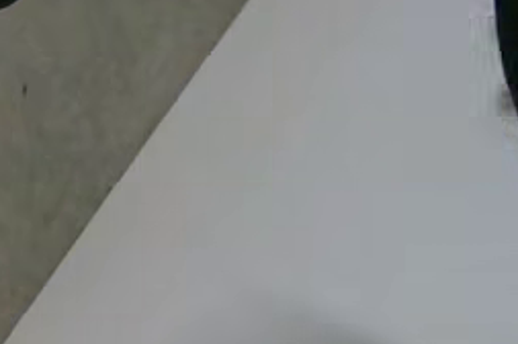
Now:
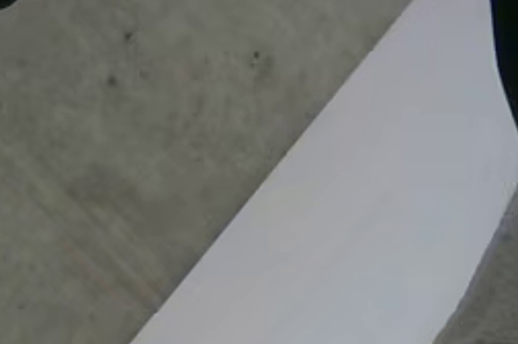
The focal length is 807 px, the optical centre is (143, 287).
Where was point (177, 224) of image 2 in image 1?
out of view
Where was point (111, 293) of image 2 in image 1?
out of view
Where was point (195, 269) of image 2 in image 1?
out of view
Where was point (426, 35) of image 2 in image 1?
out of view
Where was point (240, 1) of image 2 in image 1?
out of view
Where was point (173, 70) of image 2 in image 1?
out of view
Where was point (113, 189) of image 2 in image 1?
out of view
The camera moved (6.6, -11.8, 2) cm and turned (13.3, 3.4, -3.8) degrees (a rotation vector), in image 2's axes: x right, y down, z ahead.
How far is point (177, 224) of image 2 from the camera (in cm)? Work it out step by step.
Same point in image 1: out of view, so can't triangulate
Depth ≈ 66.4 cm
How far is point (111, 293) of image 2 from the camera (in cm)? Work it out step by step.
Same point in image 1: out of view, so can't triangulate
Depth ≈ 64.5 cm
